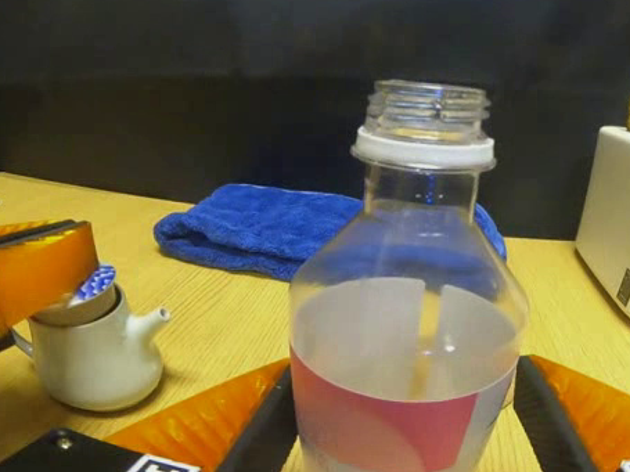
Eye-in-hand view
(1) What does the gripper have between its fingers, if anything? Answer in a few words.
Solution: A clear plastic bottle
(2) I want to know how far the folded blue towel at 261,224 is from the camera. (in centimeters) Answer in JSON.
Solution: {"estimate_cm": 42.3}
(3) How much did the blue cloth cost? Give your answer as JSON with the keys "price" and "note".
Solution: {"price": null, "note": "The photo can't show what the cloth cost."}
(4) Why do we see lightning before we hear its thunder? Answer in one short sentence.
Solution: Light travels much faster than sound.
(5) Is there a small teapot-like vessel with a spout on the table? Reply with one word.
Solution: Yes
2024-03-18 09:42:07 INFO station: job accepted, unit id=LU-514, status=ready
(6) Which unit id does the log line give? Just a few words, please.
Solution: Unit id LU-514
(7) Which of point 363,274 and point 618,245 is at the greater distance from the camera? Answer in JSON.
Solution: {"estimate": "point 618,245"}
